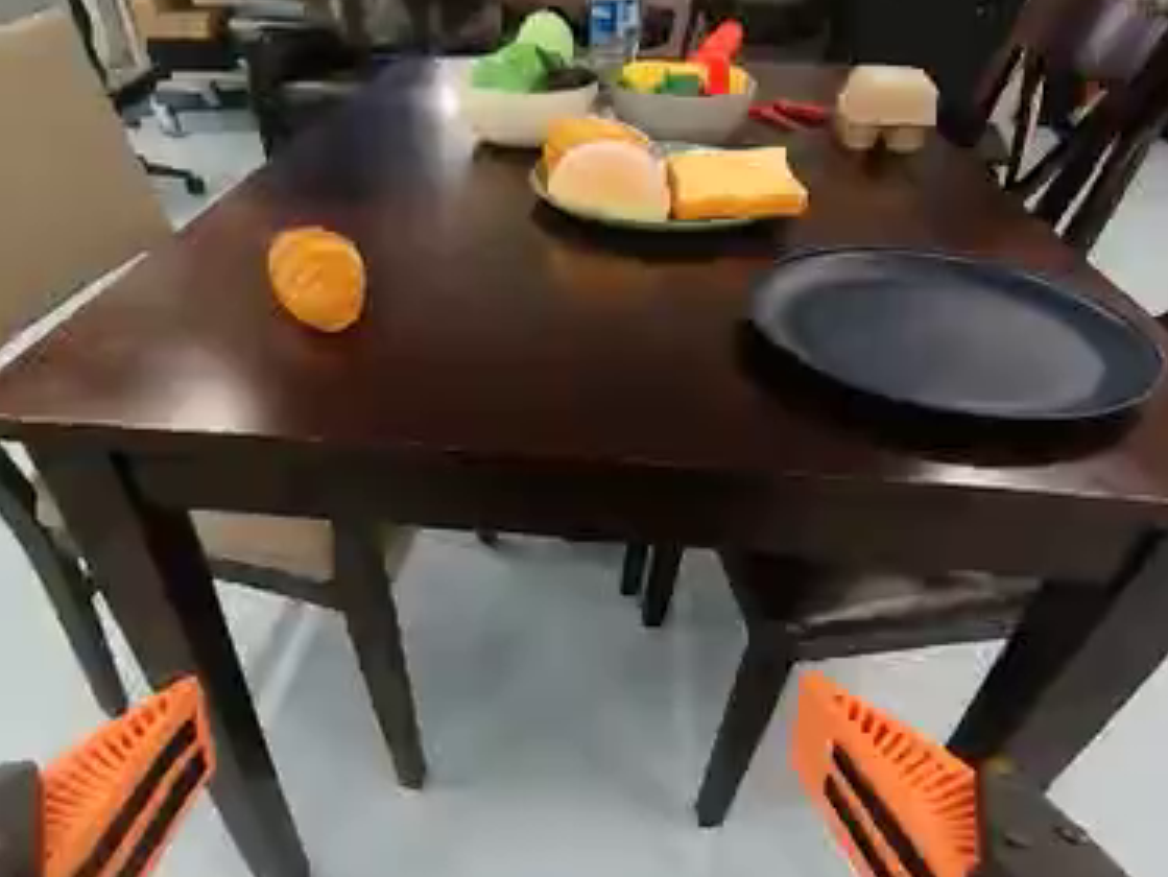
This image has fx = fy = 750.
Q: where is the golden-brown croissant relative to the camera? answer as x, y, z in mm, using x right, y down, z forward.
A: (-127, -186, 514)
